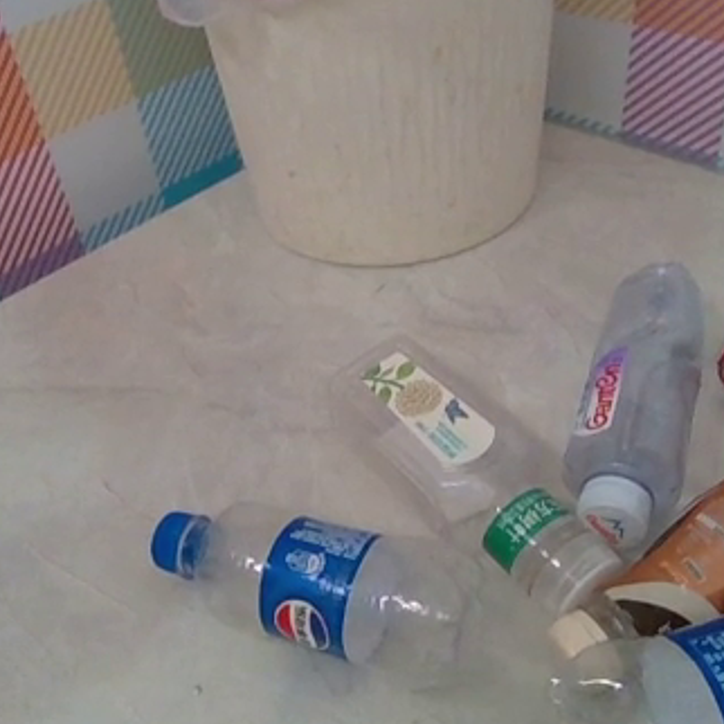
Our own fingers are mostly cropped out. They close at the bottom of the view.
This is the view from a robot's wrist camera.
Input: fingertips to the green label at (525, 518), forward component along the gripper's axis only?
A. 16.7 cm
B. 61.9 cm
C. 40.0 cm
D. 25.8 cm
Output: D. 25.8 cm
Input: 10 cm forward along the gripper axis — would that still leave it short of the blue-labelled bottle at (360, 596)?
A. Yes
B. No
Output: A. Yes
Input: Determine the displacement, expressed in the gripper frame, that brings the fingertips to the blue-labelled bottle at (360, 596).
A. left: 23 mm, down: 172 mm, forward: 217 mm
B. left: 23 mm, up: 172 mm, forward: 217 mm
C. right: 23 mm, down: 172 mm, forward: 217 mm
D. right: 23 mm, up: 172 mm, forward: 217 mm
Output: C. right: 23 mm, down: 172 mm, forward: 217 mm
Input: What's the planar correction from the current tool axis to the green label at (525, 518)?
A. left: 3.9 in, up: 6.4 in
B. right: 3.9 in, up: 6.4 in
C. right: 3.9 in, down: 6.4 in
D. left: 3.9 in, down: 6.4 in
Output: C. right: 3.9 in, down: 6.4 in
